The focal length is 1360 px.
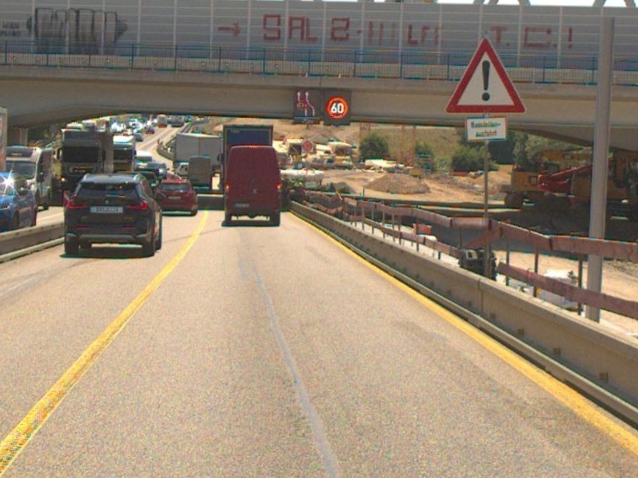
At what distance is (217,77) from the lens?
6888cm

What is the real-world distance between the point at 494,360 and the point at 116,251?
720 inches

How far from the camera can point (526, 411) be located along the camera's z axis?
30.7 ft

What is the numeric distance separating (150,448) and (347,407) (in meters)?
1.94

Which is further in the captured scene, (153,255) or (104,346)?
(153,255)

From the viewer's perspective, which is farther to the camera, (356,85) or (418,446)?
(356,85)

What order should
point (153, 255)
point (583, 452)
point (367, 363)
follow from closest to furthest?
point (583, 452)
point (367, 363)
point (153, 255)

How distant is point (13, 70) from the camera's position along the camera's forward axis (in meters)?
70.7

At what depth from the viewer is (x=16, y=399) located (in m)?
9.50

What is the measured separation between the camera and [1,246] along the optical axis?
24906mm

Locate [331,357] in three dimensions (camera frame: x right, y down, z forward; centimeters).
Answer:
(11, 100, 1211)

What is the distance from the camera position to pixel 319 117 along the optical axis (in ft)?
224

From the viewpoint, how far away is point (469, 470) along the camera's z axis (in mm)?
7385

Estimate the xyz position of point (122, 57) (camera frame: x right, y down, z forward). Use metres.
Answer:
(-10.59, -9.29, 72.67)

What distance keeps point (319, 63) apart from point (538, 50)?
601 inches

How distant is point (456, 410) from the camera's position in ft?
30.9

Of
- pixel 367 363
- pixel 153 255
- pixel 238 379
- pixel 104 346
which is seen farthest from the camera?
pixel 153 255

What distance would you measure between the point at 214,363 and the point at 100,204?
15.4 meters

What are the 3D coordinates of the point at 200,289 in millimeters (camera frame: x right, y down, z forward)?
(-1692, 684, 19381)

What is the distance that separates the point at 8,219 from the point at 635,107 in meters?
43.2

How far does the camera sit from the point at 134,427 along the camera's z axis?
28.0 feet

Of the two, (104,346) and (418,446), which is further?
(104,346)

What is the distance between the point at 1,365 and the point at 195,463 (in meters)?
4.15
